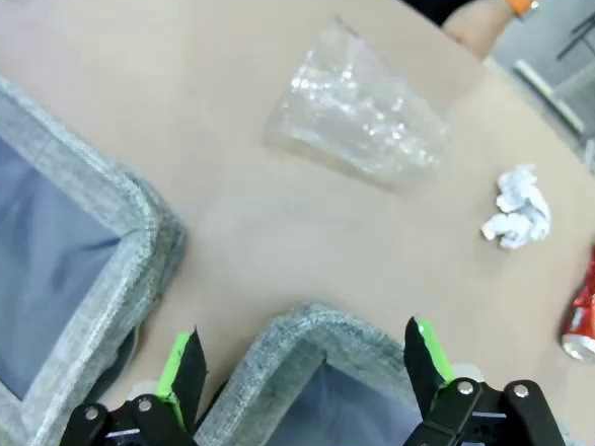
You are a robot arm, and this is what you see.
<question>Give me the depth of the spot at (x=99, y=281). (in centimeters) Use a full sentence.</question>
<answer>Measured from the camera, the spot at (x=99, y=281) is 22.3 centimeters away.</answer>
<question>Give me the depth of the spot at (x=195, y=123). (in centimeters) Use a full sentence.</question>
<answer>Measured from the camera, the spot at (x=195, y=123) is 25.8 centimeters away.</answer>
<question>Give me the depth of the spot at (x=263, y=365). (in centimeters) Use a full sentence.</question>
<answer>Measured from the camera, the spot at (x=263, y=365) is 17.5 centimeters away.</answer>
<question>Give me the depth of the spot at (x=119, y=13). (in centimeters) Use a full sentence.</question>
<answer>Measured from the camera, the spot at (x=119, y=13) is 26.4 centimeters away.</answer>
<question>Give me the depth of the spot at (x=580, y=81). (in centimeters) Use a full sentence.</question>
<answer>Measured from the camera, the spot at (x=580, y=81) is 130.2 centimeters away.</answer>
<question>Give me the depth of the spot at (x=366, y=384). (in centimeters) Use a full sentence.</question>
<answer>Measured from the camera, the spot at (x=366, y=384) is 23.4 centimeters away.</answer>
